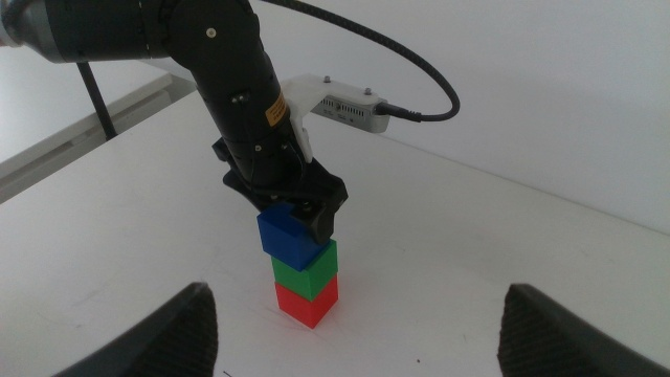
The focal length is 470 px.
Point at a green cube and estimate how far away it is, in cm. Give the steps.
Position in the image: (306, 282)
Edges: (278, 283), (336, 266)
Size in pixels = sqrt((336 - 278)**2 + (283 - 266)**2) = 60 px
Actual size ~ 6.6 cm
Distance from the camera = focal length * actual size / size in pixels = 470 * 6.6 / 60 = 51.7 cm
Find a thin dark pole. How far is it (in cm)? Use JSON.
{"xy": [89, 79], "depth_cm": 80.3}
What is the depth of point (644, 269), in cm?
58.5
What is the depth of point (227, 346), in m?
0.519
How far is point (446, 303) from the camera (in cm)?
55.4
